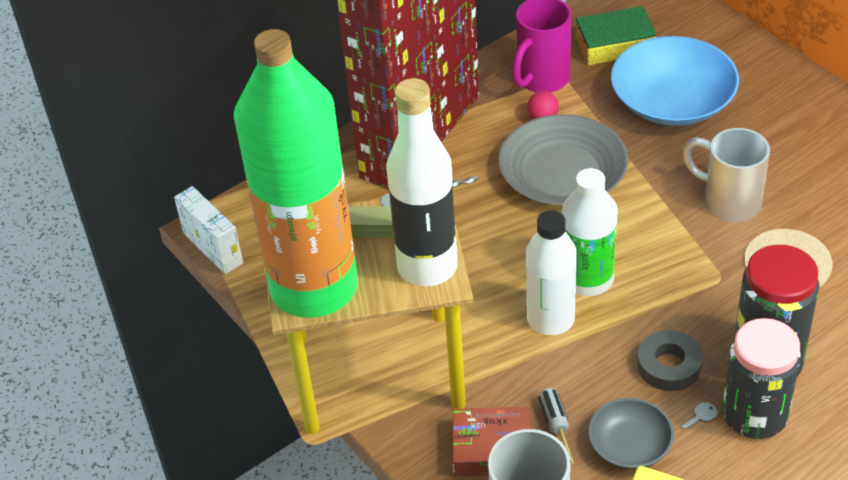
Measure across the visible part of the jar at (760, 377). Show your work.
Physical size ≈ 6.6 cm
Edges: (727, 371), (794, 385)
Size in the image = √((794 - 727)² + (385 - 371)²) = 68 px
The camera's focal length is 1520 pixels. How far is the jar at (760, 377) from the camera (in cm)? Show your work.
Depth = focal length × physical size / size in the image = 1520 × 6.6 / 68 = 147.5 cm
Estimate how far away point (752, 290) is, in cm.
153.3
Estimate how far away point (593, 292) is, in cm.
171.2
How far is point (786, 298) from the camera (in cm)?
150.9
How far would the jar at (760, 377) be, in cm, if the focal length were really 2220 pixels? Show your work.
Depth = focal length × physical size / size in the image = 2220 × 6.6 / 68 = 215.5 cm
